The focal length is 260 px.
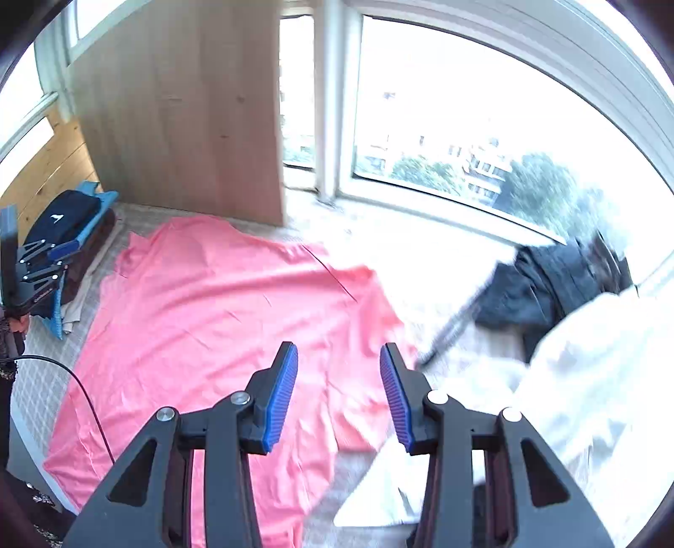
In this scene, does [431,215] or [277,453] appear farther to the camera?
[431,215]

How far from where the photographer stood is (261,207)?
365mm

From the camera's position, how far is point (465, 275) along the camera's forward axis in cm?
34.0

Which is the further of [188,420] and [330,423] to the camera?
[330,423]

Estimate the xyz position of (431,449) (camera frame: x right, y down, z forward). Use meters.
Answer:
(0.028, 0.050, 0.062)

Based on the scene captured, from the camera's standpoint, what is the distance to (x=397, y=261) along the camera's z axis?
1.144 ft

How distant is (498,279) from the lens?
0.32m

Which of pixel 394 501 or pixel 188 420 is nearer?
pixel 188 420

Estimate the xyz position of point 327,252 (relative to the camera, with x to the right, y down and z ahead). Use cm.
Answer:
(-1.4, -4.1, 35.1)

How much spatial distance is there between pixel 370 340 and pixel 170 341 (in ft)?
0.82

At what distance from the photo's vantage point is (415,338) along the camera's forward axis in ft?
0.94

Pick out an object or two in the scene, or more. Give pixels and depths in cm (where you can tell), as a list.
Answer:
- dark crumpled garment (543, 287): 28.5 cm
- white cloth (589, 380)

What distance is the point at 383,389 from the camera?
25.2 centimetres

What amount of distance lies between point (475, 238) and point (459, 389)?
25.1 centimetres

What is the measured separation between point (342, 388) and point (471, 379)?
15.3 cm

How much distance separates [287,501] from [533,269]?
441 mm

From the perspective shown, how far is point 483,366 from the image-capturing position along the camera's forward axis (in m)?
0.27

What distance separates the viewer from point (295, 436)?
0.746 ft
